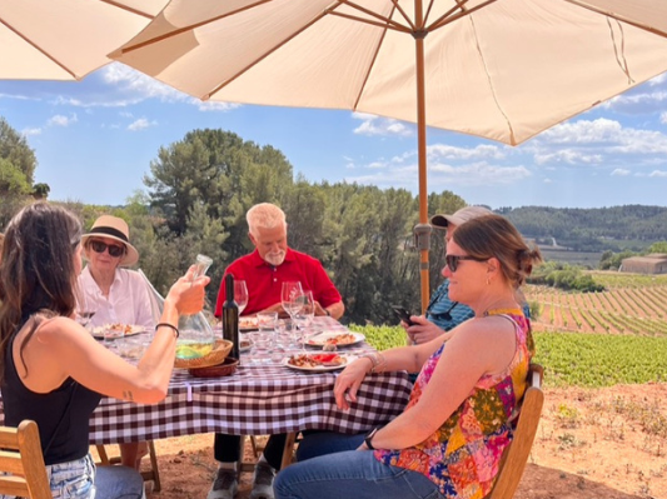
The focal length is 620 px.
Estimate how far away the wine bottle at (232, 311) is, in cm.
265.6
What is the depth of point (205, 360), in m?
2.389
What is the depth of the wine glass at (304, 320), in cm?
304.9
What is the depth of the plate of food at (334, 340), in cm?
293.2
